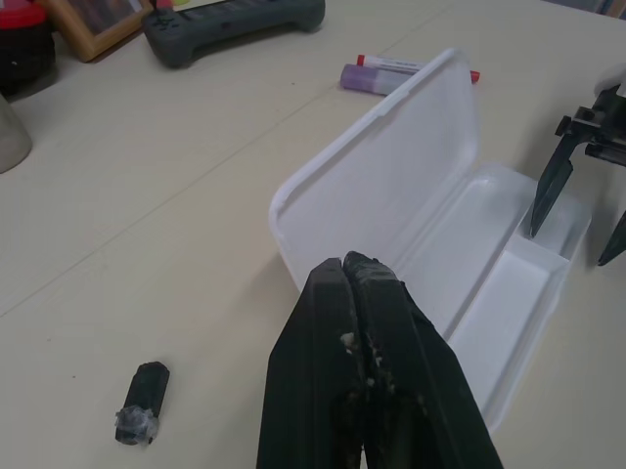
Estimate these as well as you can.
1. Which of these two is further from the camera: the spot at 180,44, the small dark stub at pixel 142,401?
the spot at 180,44
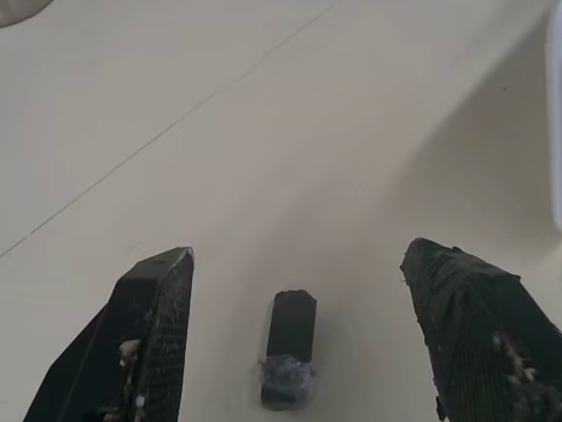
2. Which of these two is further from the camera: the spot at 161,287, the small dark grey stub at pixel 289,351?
the small dark grey stub at pixel 289,351
